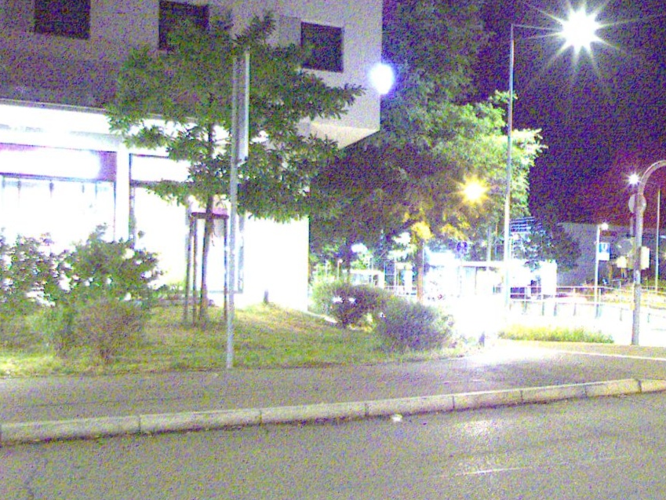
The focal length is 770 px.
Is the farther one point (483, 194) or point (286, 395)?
point (483, 194)

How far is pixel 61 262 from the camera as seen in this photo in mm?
11961

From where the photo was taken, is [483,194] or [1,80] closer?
[1,80]

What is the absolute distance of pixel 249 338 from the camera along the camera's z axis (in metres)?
12.8

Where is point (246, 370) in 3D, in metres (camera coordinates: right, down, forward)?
(-0.97, 1.37, 9.30)

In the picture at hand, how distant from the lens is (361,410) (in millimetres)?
7995

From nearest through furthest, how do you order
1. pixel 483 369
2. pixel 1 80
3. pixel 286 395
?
pixel 286 395 < pixel 483 369 < pixel 1 80

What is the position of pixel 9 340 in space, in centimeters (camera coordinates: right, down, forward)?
(-437, 122, 1156)

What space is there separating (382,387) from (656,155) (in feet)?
52.2

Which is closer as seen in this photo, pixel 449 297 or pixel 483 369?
pixel 483 369

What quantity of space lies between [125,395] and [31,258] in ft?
16.1

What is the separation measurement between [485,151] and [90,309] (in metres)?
21.8

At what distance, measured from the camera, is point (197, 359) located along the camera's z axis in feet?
32.7

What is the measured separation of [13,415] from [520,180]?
92.3ft

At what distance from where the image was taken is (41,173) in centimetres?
2061

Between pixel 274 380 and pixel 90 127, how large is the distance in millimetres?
13600

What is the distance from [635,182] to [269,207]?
11171 millimetres

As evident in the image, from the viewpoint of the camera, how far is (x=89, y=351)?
33.3 feet

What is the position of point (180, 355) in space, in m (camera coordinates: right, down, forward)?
(-1.87, 1.29, 10.19)

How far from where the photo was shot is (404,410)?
798 cm

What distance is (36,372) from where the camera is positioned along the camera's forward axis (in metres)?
9.00

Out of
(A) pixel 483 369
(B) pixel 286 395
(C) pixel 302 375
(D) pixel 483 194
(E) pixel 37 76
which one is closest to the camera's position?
(B) pixel 286 395

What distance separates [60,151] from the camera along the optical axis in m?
20.4
